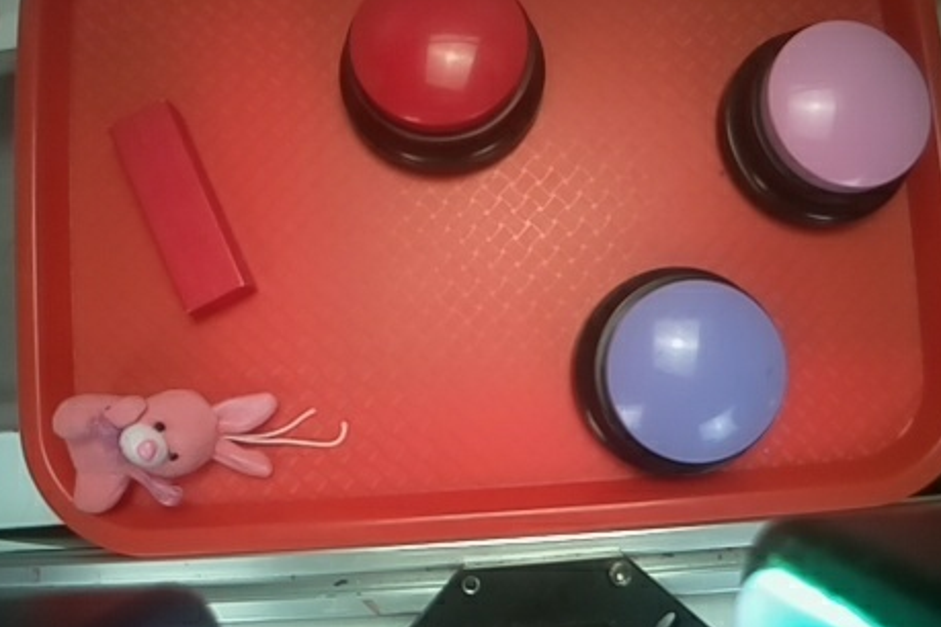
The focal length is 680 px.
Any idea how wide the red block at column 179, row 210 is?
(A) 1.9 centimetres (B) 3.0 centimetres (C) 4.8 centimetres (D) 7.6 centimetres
(B)
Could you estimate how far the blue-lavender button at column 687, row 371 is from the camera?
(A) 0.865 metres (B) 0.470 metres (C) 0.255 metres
(C)
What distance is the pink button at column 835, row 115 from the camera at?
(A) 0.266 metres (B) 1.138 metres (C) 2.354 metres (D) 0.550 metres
(A)
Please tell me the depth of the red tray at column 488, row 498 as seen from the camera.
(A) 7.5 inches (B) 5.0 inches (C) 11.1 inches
(C)
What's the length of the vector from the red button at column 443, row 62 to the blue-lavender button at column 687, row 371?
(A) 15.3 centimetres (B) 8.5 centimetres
(A)
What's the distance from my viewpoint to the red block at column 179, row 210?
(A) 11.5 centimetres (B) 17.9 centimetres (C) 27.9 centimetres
(C)
